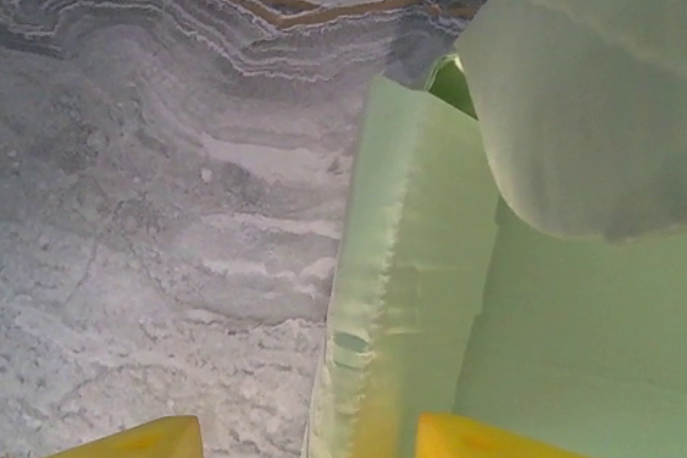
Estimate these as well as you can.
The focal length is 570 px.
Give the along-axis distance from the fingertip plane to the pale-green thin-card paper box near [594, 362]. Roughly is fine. About 0.03m
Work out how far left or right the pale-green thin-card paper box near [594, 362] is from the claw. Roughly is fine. 0.06m to the right
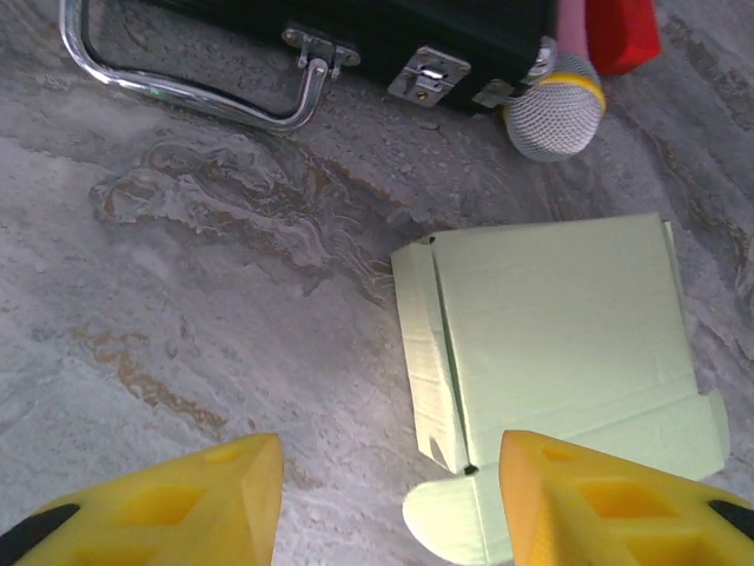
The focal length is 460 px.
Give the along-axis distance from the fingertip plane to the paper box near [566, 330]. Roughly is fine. About 0.12m
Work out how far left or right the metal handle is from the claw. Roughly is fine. 0.09m to the left
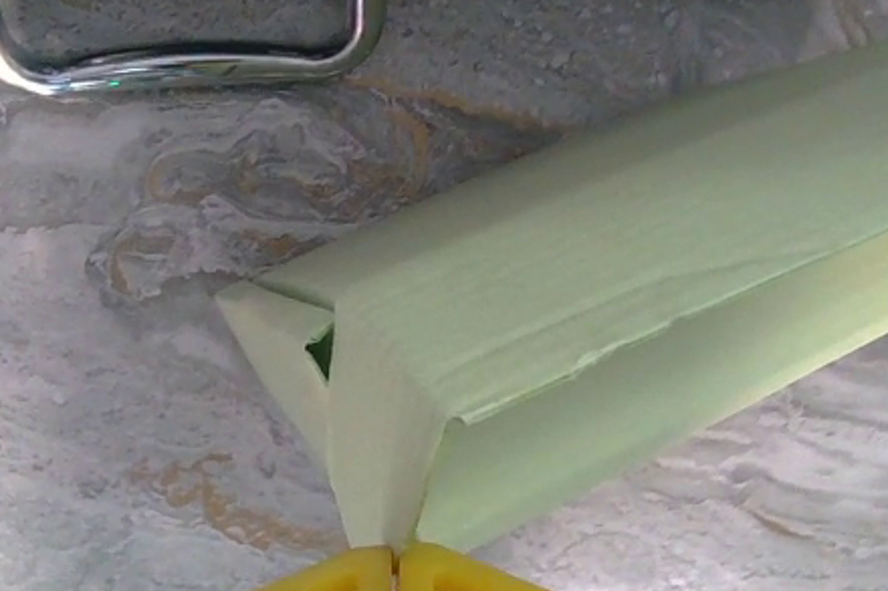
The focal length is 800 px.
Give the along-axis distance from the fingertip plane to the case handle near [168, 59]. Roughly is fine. About 0.14m
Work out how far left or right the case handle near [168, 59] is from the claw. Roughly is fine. 0.06m to the left
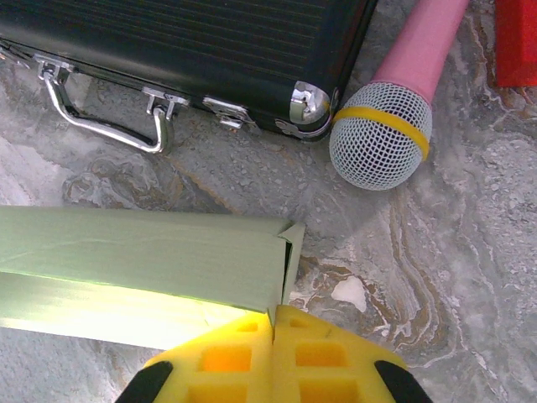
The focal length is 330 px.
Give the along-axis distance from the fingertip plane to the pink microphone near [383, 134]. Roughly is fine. About 0.08m
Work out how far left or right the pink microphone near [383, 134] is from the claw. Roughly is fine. 0.05m to the right
